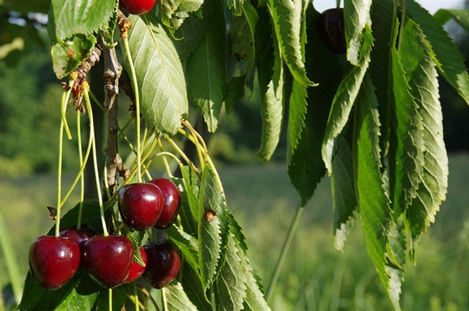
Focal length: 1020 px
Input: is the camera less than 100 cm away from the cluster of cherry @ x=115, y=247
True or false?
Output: True.
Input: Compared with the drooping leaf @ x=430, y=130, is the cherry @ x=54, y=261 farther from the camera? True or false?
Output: False.
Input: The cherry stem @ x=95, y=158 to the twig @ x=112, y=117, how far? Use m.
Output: 0.024
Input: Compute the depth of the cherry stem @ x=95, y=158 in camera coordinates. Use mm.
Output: 479
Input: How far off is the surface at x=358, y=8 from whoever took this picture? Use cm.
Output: 51.7
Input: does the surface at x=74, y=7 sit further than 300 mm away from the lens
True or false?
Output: True.
